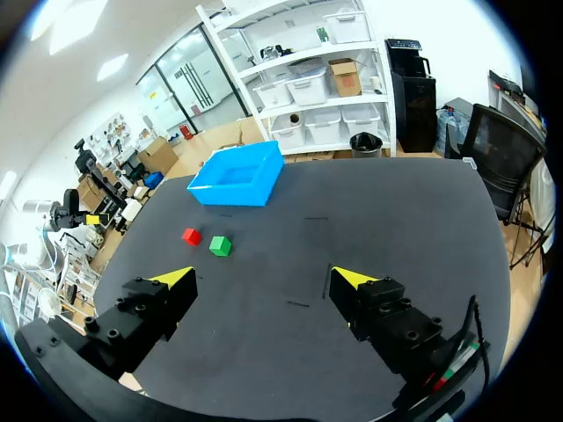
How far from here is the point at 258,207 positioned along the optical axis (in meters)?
0.422

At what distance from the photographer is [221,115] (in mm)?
3561

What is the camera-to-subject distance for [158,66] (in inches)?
103.81

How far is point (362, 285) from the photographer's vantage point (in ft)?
0.237

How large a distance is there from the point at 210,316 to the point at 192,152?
3.331 metres

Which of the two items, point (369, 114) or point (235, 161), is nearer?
point (235, 161)

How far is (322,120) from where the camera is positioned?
1.431 m

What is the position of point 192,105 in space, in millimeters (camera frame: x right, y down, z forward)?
(-1726, -2209, 3406)

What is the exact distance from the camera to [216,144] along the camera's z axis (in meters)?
2.822

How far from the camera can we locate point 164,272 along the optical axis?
1.276ft

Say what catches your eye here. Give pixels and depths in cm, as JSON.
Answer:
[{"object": "green cube", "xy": [221, 245], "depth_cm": 34.8}]

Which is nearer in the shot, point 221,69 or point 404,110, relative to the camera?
point 404,110

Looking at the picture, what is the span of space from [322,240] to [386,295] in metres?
0.247

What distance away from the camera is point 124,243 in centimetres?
56.9

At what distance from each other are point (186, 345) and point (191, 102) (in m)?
4.305

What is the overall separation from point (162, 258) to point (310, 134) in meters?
1.543

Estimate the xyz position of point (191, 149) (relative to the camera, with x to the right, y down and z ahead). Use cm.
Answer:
(-152.5, -106.7, 324.3)

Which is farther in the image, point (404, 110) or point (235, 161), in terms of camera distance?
point (404, 110)
